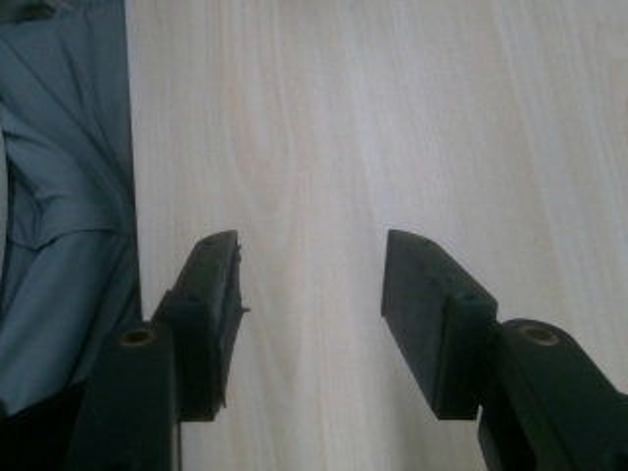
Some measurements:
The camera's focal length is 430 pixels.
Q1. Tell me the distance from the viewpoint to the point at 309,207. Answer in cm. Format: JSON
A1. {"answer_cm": 20.3}

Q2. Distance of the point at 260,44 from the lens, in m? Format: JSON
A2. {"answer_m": 0.217}

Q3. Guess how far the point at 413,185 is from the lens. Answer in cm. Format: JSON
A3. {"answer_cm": 20.9}

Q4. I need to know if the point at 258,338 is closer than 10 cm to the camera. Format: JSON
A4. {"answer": false}

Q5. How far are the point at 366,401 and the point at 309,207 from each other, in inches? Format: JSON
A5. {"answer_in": 3.6}

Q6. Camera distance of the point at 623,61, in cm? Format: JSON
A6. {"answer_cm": 23.1}

